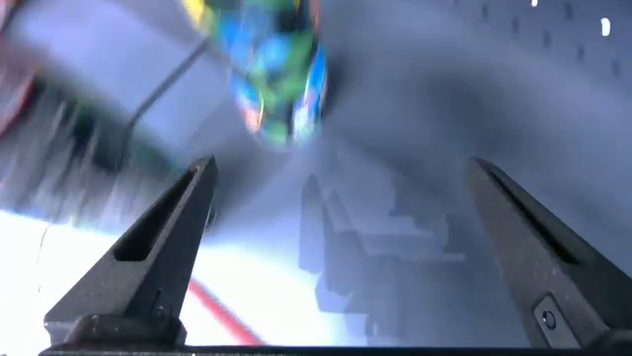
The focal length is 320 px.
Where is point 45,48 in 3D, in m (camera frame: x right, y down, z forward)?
(-0.241, -0.117, 0.293)

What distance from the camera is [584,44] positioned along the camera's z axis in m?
0.232

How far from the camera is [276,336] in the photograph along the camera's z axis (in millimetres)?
196

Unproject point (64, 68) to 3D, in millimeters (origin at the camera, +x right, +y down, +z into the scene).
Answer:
(-217, -96, 284)

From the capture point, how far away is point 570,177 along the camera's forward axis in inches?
8.59

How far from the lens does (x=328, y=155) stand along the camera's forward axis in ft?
0.760

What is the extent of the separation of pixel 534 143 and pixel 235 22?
21.4 cm

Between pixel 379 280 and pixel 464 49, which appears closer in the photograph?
pixel 379 280

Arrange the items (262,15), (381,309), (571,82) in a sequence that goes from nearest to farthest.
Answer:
(262,15), (381,309), (571,82)

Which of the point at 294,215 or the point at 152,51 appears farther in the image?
the point at 152,51

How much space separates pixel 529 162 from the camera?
223 millimetres

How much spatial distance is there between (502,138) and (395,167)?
80mm

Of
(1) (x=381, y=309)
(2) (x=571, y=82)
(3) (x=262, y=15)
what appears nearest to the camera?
(3) (x=262, y=15)

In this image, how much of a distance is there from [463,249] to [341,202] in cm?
8.3

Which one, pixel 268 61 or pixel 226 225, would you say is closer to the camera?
pixel 268 61

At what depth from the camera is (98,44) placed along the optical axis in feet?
0.954

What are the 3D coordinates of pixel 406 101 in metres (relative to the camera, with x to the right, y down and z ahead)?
(0.069, -0.058, 0.244)

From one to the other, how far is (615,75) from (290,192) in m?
0.249

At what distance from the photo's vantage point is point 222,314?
20.2 centimetres

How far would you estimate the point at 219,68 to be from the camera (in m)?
0.272

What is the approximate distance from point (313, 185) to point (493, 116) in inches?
5.54

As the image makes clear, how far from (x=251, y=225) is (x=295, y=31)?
0.128 m

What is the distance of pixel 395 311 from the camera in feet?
0.639
